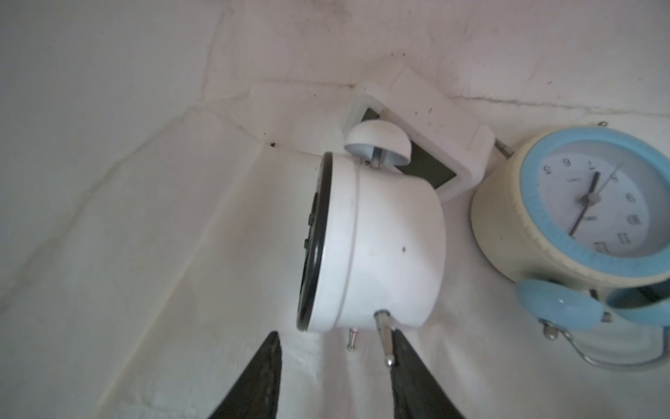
Scanning the photo from top to bottom, which of the white rectangular clock at x=427, y=119 or the white twin-bell alarm clock at x=385, y=247 would you reach last?
Answer: The white twin-bell alarm clock.
Ranking the objects by how close they appear to the image's bottom edge, closest first, does the white twin-bell alarm clock at x=385, y=247 rank above the white rectangular clock at x=427, y=119?
Answer: Yes.
